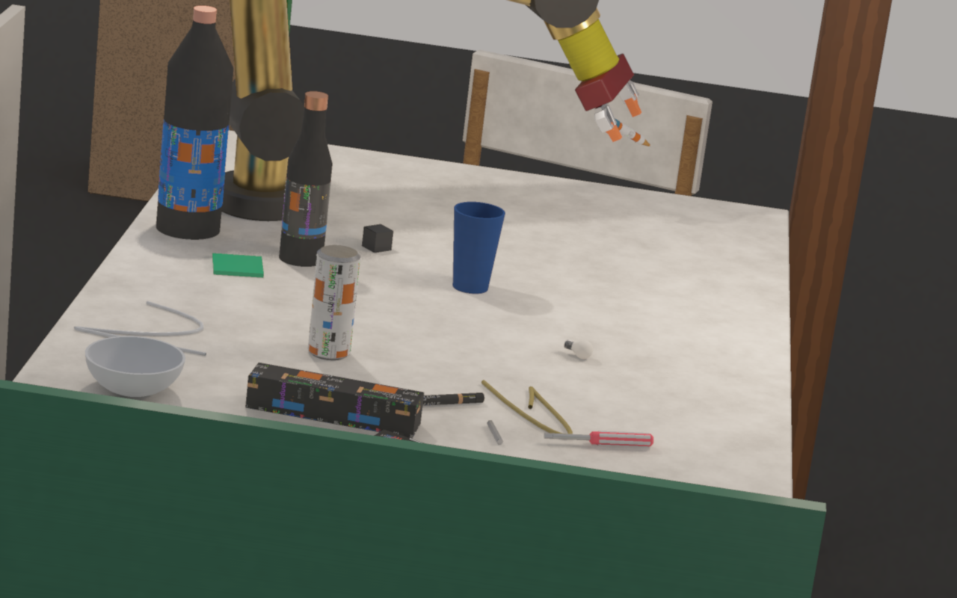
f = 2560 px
**Compared with the marker at (632, 134), is the bowl at (134, 365) farther from the camera? Reply YES or NO.**
NO

**Compared with the surface at (914, 224), is the surface at (185, 316) farther from the camera? Reply YES or NO.**
NO

**Compared with the surface at (64, 594), is the block at (377, 238) farther from the camera? Reply YES or NO.**
YES

**Compared with the surface at (342, 153), is the surface at (347, 402) farther from the camera? Reply YES or NO.**
NO

**Compared with the surface at (563, 418), is the surface at (588, 21) farther from the camera? Reply YES or NO.**
YES

**How far away does the cup at (475, 244) sit from the point where this was shot?**
11.1 ft

